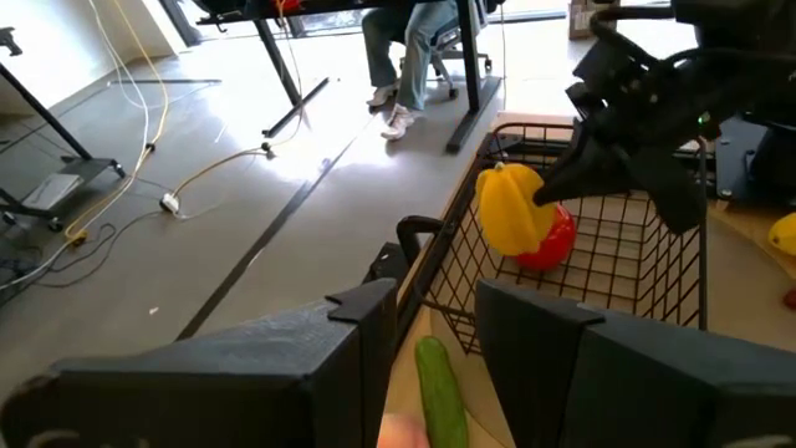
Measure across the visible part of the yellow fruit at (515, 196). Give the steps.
Physical span ≈ 9.3 cm
Opposite edges: (512, 164), (522, 253)
Apparent span = √((522 − 512)² + (253 − 164)²) = 90 px
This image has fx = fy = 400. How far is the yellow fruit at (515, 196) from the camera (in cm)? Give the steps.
Distance from the camera = focal length × physical span / apparent span = 400 × 9.3 / 90 = 41.3 cm
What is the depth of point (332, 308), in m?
0.072
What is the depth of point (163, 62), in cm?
444.6
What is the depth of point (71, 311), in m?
1.915
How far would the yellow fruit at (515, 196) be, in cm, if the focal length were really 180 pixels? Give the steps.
Distance from the camera = focal length × physical span / apparent span = 180 × 9.3 / 90 = 18.6 cm
